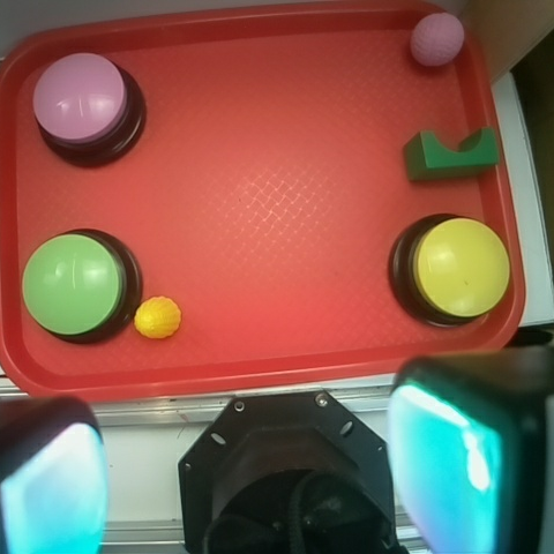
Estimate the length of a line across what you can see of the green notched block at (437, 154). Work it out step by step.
Physical size ~ 7.1 cm
Endpoints: (404, 156), (498, 151)
Apparent size = sqrt((498 - 404)**2 + (156 - 151)**2) = 94 px
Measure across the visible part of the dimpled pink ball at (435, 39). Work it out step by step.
Physical size ~ 4.2 cm
Endpoints: (410, 39), (464, 39)
Apparent size = 464 - 410 = 54 px
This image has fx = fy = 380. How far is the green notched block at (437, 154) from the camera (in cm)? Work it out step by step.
Depth = focal length * physical size / apparent size = 380 * 7.1 / 94 = 28.7 cm
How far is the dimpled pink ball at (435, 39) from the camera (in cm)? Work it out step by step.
Depth = focal length * physical size / apparent size = 380 * 4.2 / 54 = 29.6 cm
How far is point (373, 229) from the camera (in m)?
0.31
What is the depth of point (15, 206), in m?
0.31
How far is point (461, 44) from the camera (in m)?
0.29
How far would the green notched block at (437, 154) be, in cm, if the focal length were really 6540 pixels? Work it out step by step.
Depth = focal length * physical size / apparent size = 6540 * 7.1 / 94 = 494.0 cm
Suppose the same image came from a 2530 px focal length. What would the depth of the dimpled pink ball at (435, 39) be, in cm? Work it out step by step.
Depth = focal length * physical size / apparent size = 2530 * 4.2 / 54 = 196.8 cm
